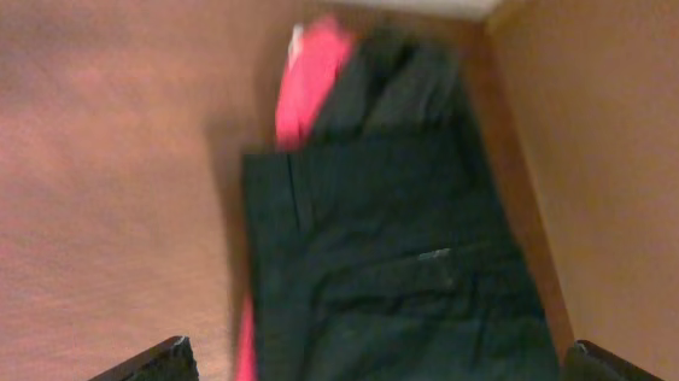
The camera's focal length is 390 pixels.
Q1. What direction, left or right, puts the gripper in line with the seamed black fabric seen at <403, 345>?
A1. right

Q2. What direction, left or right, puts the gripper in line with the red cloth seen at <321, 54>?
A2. left

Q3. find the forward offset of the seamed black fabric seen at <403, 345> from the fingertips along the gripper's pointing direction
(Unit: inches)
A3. 5.6 inches

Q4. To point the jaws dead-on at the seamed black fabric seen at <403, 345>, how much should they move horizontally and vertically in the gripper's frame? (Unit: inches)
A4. right by 0.7 inches; down by 5.0 inches

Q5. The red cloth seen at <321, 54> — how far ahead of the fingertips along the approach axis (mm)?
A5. 261 millimeters

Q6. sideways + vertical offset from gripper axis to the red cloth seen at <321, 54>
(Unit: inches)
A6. left by 1.8 inches; up by 2.3 inches

